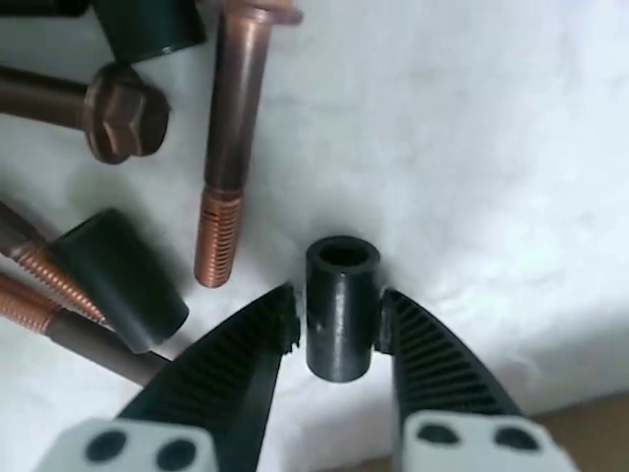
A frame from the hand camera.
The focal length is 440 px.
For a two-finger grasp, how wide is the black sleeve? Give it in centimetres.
about 1.9 cm
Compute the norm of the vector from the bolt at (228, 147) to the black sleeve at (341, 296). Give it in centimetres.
about 4.4 cm
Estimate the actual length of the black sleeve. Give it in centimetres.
about 4.0 cm
